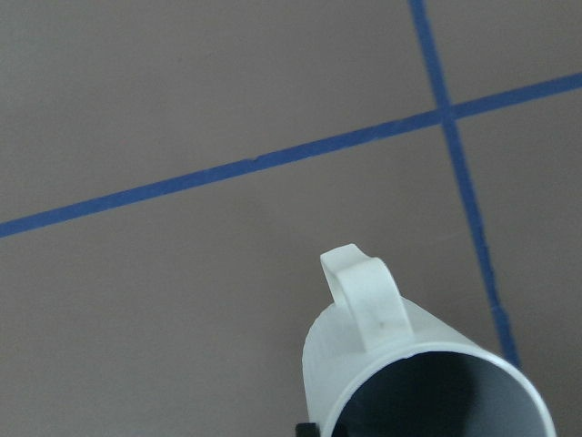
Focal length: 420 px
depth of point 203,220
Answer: 0.293 meters
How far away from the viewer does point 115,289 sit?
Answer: 0.299 meters
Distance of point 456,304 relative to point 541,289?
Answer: 0.057 meters
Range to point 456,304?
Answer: 0.287 meters
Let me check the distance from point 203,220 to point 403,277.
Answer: 0.142 meters
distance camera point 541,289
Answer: 0.284 meters
